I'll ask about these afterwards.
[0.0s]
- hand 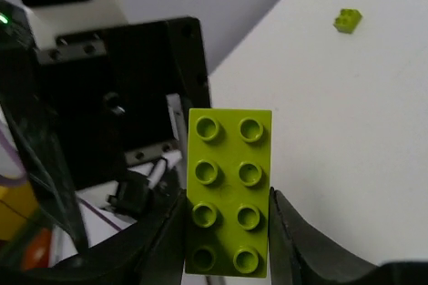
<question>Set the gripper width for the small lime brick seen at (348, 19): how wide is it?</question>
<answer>1.4 inches</answer>
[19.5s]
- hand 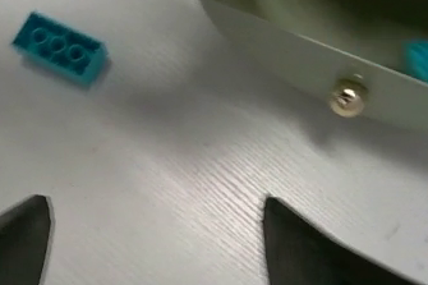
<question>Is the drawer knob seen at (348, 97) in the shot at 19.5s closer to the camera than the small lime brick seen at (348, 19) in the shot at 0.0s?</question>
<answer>yes</answer>
